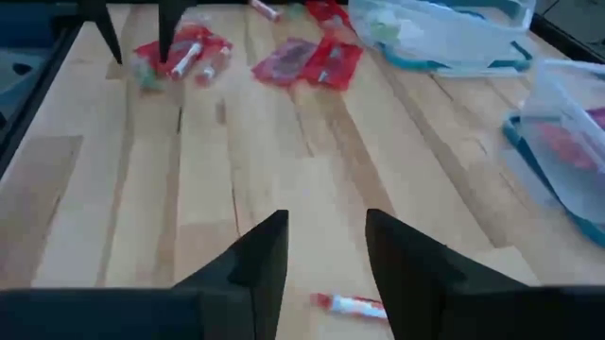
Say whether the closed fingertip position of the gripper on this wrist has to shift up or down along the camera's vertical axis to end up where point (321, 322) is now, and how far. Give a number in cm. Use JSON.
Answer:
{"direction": "down", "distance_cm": 8.0}

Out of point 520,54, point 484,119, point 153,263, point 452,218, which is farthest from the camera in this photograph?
point 520,54

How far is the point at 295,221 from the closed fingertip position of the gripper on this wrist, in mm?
140

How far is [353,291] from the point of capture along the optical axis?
21.4 centimetres

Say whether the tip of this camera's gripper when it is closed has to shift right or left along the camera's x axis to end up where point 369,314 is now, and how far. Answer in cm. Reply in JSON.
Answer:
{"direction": "right", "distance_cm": 3.4}

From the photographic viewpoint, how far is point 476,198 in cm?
27.6

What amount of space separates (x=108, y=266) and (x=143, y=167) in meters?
0.091

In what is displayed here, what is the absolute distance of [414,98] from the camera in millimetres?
370

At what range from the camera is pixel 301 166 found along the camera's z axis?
0.285m

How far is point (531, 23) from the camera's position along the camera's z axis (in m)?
0.541

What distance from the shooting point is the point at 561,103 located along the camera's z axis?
239 mm

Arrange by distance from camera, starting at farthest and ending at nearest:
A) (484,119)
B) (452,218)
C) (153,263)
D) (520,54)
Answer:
(520,54) → (484,119) → (452,218) → (153,263)

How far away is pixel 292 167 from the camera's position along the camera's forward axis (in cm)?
28.3

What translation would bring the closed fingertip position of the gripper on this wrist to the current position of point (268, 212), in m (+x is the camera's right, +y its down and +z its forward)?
(-0.037, 0.015, 0.140)

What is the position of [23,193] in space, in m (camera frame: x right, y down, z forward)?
(-0.221, 0.017, 0.241)

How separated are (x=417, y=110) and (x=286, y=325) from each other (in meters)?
0.272

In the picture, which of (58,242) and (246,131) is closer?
(58,242)

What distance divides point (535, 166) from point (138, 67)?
0.450m

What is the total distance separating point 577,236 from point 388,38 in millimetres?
313

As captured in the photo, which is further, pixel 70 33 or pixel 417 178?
pixel 70 33

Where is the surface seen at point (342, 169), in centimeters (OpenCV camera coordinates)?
(3.8, -0.2, 28.7)

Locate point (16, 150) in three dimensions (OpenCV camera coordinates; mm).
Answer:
(-251, -18, 268)

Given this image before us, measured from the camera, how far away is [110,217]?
23.4cm

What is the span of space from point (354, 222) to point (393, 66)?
0.855ft

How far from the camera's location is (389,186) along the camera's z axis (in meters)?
0.278

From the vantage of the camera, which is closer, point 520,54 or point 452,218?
point 452,218

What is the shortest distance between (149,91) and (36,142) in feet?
0.374
